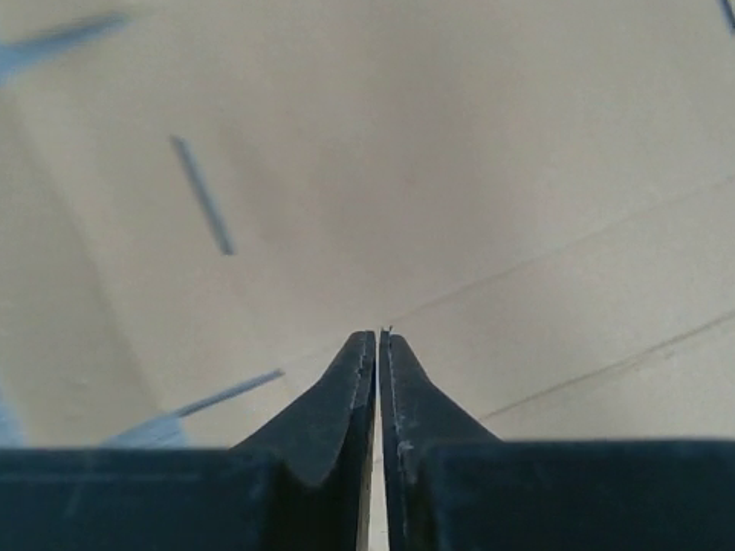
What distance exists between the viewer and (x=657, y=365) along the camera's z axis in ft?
0.933

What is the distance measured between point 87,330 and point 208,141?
11.0 cm

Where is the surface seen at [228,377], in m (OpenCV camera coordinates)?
(-0.068, 0.050, 0.295)

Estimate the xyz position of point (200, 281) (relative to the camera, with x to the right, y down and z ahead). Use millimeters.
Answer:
(-80, 3, 291)

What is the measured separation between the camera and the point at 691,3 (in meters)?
0.270

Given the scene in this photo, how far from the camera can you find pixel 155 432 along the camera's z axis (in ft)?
0.980

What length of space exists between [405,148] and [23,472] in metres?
0.260

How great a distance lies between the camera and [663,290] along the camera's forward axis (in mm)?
281

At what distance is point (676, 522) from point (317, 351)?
26.4 cm

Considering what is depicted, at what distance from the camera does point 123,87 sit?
285mm

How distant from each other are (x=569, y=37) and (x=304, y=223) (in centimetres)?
15.1

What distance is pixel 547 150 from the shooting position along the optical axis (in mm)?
279

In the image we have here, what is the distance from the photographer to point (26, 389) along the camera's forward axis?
300 millimetres

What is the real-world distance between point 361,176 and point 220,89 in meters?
0.078

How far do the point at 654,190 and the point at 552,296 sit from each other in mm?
69

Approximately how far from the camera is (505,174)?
0.280 m

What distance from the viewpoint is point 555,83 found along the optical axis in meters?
0.276

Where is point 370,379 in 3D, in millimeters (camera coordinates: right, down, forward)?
(1, 19, 110)
